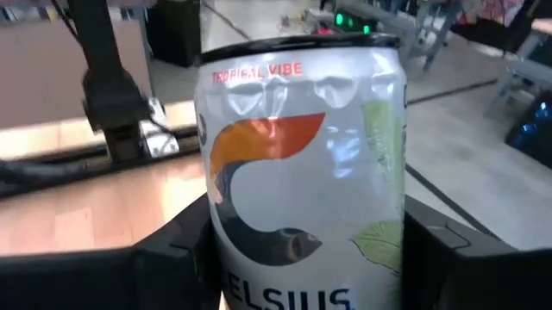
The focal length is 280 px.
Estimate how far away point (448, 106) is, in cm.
266.3
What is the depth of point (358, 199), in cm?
6.6
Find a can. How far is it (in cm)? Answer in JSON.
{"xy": [302, 111], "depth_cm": 6.0}
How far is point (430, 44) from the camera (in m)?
3.326
